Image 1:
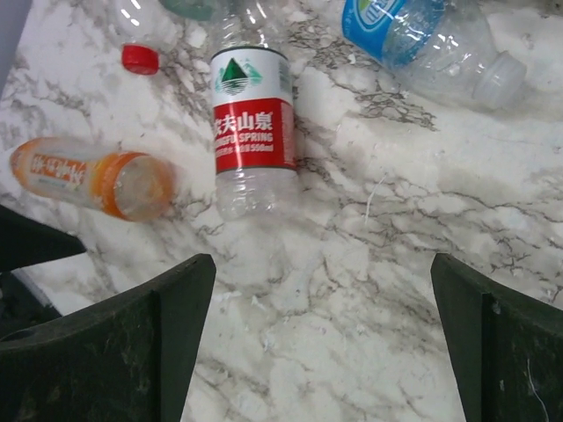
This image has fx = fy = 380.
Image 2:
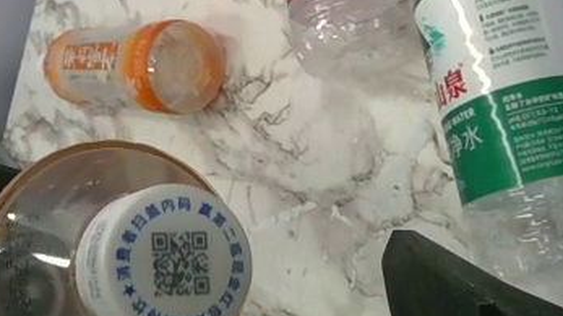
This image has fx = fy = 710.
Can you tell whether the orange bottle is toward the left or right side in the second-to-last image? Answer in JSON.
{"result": "left"}
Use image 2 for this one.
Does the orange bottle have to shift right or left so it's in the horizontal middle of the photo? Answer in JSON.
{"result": "right"}
